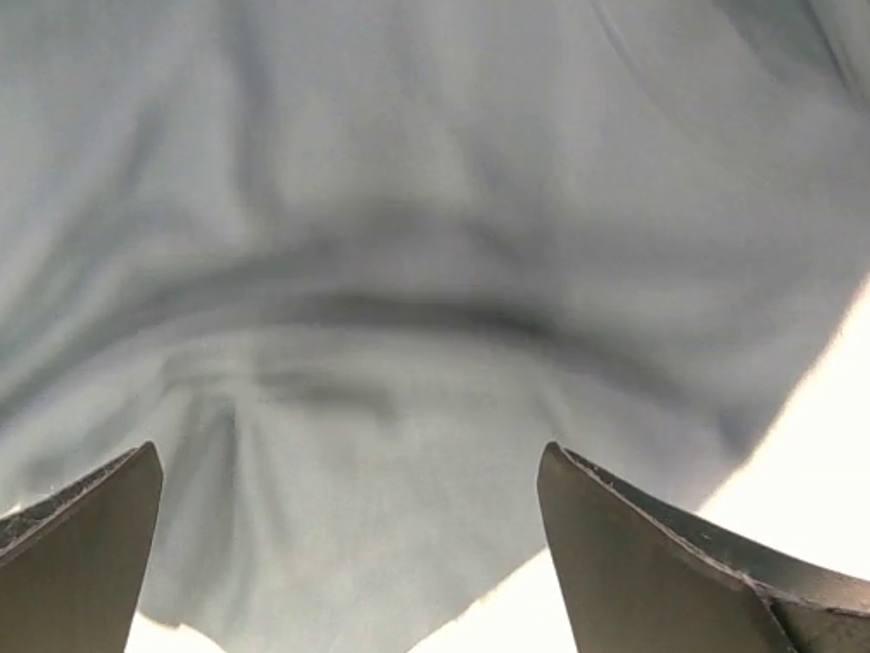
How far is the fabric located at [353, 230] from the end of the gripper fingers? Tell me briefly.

My estimate: 0.091 metres.

